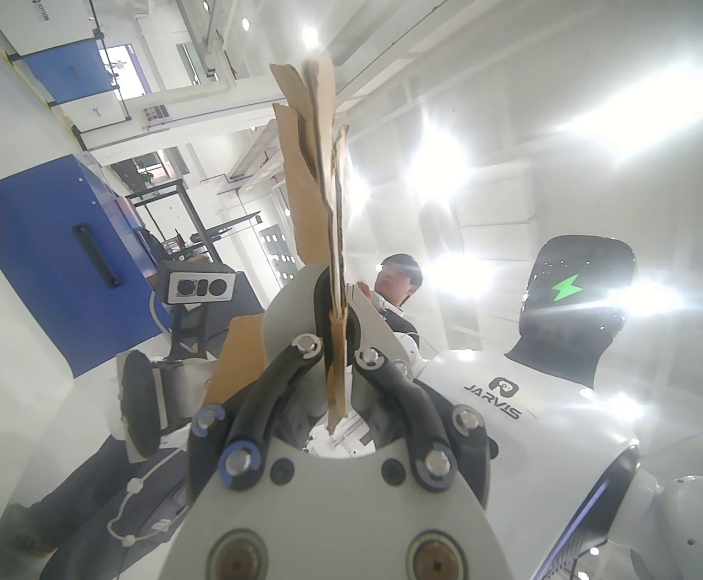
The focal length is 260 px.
Prompt: Give the depth of the point at (258, 88) relative to the camera. In m, please.
Response: 5.16m

Prompt: Give the depth of the point at (561, 83) relative to the camera. In m, please.
Response: 2.83m

Prompt: Give the depth of the point at (581, 53) relative to the camera. In m, please.
Response: 2.54m

Prompt: Give the depth of the point at (397, 203) relative to the camera. In m, please.
Response: 5.60m

Prompt: Give the depth of the point at (210, 101) relative to the camera. In m, please.
Response: 4.89m

